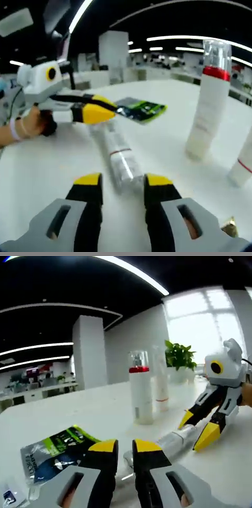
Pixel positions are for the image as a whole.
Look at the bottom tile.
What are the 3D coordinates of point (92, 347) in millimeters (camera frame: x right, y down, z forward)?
(-853, -912, 2696)

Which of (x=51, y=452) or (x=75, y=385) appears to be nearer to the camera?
(x=51, y=452)

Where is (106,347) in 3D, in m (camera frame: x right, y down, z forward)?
(-0.733, -1.303, 4.024)

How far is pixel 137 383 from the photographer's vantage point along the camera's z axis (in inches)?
9.18

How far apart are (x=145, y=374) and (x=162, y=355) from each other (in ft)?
0.34

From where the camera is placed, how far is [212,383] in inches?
7.10

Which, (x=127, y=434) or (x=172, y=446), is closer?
(x=172, y=446)

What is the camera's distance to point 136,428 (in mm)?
223

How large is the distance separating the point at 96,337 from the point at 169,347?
2.38m

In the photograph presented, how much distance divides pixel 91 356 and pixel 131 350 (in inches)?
45.81

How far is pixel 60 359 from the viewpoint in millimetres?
4512

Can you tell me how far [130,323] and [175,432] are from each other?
3.44 metres

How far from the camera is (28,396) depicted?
58.20 inches

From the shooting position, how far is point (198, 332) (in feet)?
5.79

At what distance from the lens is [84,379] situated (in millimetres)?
2557

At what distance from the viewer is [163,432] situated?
0.19 m

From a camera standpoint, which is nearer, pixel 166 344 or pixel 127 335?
pixel 166 344

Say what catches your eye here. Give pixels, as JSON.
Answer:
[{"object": "window", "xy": [201, 329]}]
